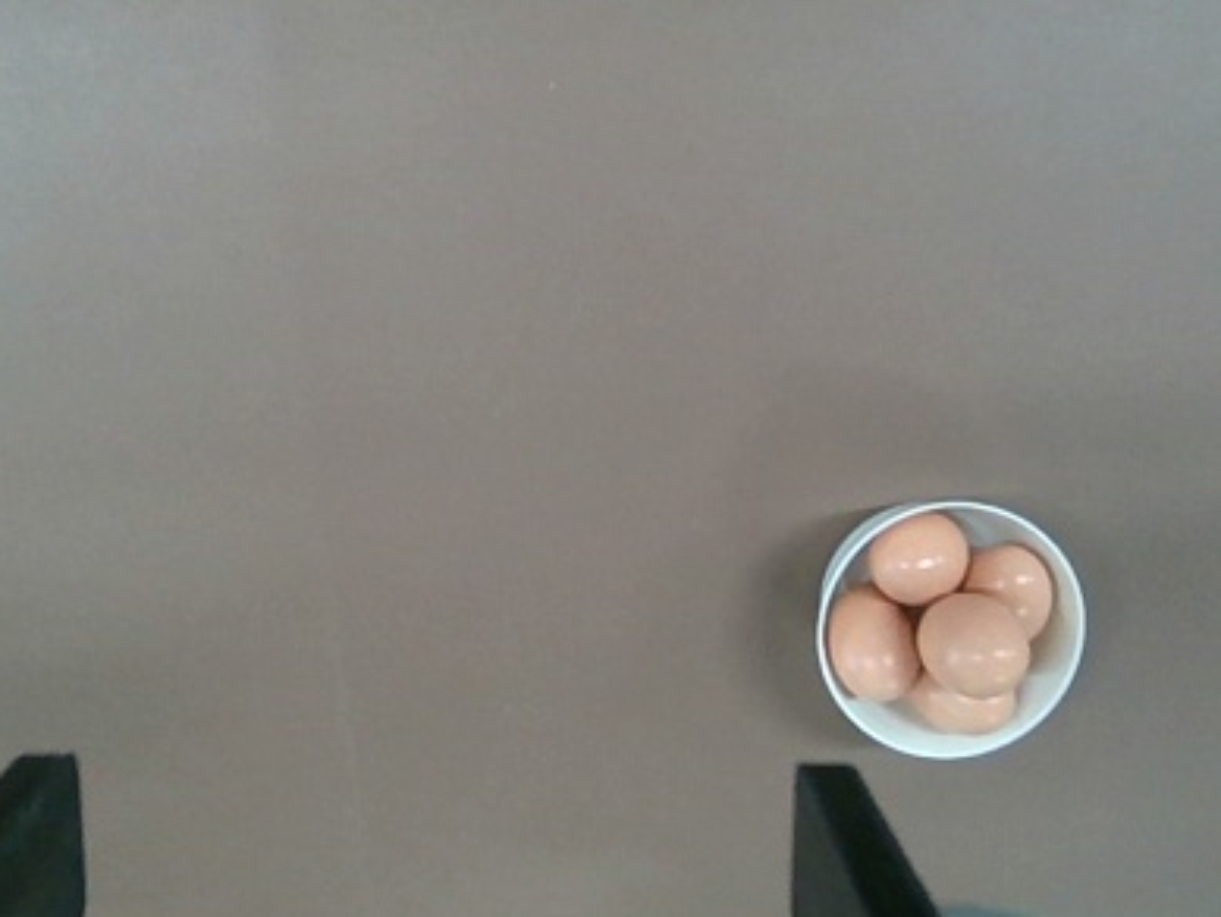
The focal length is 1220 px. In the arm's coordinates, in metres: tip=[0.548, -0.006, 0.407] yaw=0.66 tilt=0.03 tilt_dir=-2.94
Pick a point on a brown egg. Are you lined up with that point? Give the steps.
Brown egg: pixel (921, 554)
Where the gripper would land: (519, 385)
Error right in the picture ≈ 0.174 m
Error up in the picture ≈ -0.069 m
Picture right, in the arm's axes = (cos(yaw), sin(yaw)) = (cos(0.66), sin(0.66)) = (0.790, 0.613)
Picture up, in the arm's axes = (-sin(yaw), cos(yaw)) = (-0.613, 0.790)
Move = error right · picture right + error up · picture up = 0.174 · (0.790, 0.613) + (-0.069) · (-0.613, 0.790) = (0.180, 0.052) m
Goal = tip + move = (0.548, -0.006) + (0.180, 0.052) = (0.728, 0.046) m
Length of the move = √(0.180² + 0.052²) = 0.187 m
Lined up (within 0.02 m)? 0.187 ≥ 0.02, so no
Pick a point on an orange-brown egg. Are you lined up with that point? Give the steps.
Orange-brown egg: pixel (971, 639)
Where the gripper would land: (519, 385)
Error right in the picture ≈ 0.190 m
Error up in the picture ≈ -0.101 m
Picture right, in the arm's axes = (cos(yaw), sin(yaw)) = (cos(0.66), sin(0.66)) = (0.790, 0.613)
Picture up, in the arm's axes = (-sin(yaw), cos(yaw)) = (-0.613, 0.790)
Move = error right · picture right + error up · picture up = 0.190 · (0.790, 0.613) + (-0.101) · (-0.613, 0.790) = (0.212, 0.037) m
Goal = tip + move = (0.548, -0.006) + (0.212, 0.037) = (0.760, 0.031) m
Length of the move = √(0.212² + 0.037²) = 0.215 m
Lined up (within 0.02 m)? 0.215 ≥ 0.02, so no
